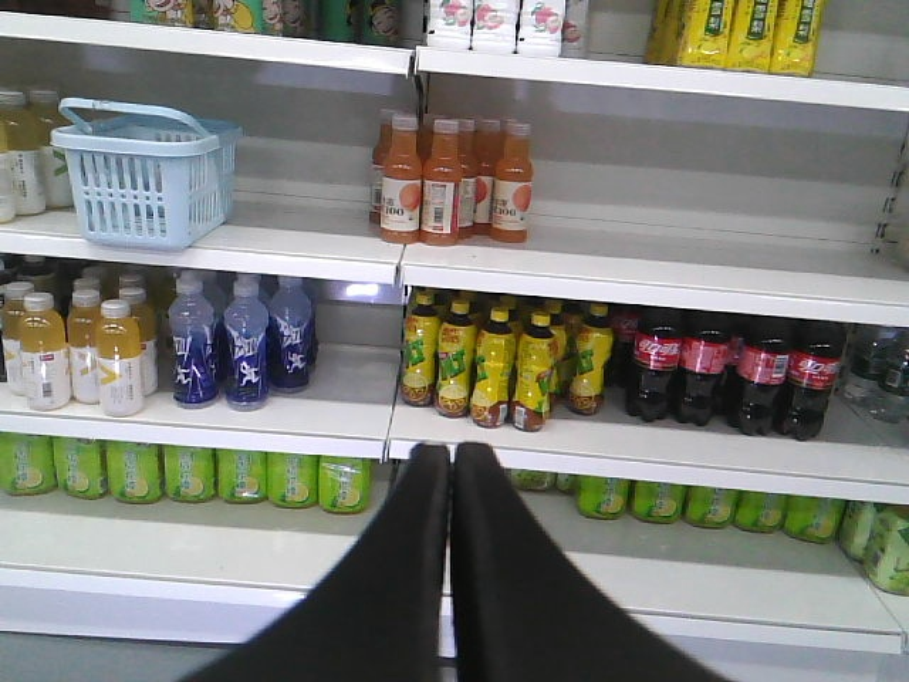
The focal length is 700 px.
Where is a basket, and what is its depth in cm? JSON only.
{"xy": [149, 169], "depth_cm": 94.6}
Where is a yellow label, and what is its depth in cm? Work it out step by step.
Pixel: (749, 41)
Opposite edges: (732, 31), (771, 37)
Size in the image = √((771 - 732)² + (37 - 31)²) = 39 px
Actual size ≈ 5.6 cm
Distance = focal length × actual size / size in the image = 700 × 5.6 / 39 = 100.5 cm
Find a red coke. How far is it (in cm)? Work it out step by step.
Pixel: (658, 340)
Opposite edges: (632, 360), (675, 368)
Size in the image = √((675 - 632)² + (368 - 360)²) = 44 px
Actual size ≈ 7.5 cm
Distance = focal length × actual size / size in the image = 700 × 7.5 / 44 = 119.3 cm
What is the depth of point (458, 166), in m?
1.12
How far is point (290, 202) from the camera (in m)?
1.36
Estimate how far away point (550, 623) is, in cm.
6.8
